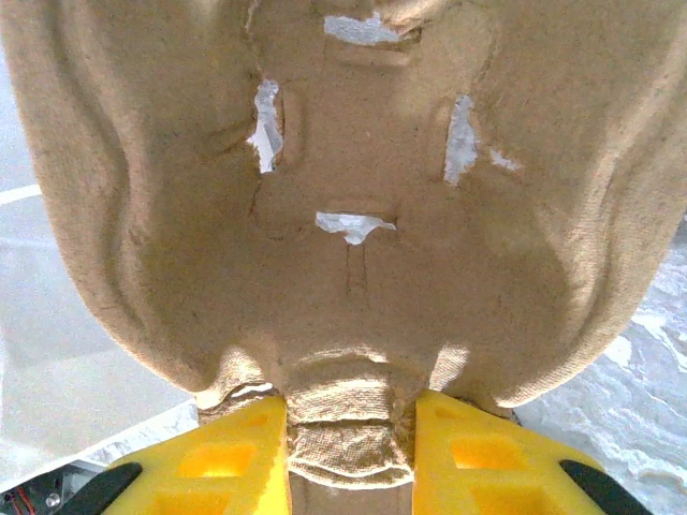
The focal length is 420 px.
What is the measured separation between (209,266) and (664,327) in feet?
1.161

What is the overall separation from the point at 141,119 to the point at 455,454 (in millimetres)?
77

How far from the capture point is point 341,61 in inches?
3.91

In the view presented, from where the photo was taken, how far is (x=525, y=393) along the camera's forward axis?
0.285 ft

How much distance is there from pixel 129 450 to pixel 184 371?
1.463 feet

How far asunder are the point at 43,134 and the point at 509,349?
0.092 meters

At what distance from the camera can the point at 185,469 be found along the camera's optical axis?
65 mm

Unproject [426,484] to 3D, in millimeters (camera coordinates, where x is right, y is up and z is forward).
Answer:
(12, -34, 62)

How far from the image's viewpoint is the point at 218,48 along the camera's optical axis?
0.268 feet

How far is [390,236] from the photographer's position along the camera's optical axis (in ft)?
0.359

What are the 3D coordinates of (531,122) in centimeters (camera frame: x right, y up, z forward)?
(3.7, 2.7, 8.2)

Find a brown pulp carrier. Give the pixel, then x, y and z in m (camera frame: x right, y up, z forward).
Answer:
(344, 214), at (0.000, 0.012, 0.112)

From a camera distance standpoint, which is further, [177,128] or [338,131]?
[338,131]

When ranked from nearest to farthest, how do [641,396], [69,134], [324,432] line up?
1. [69,134]
2. [324,432]
3. [641,396]

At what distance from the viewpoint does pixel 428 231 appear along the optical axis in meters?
0.106

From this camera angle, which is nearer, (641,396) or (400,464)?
(400,464)

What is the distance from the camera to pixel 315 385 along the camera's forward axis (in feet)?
0.278

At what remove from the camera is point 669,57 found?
6.2cm
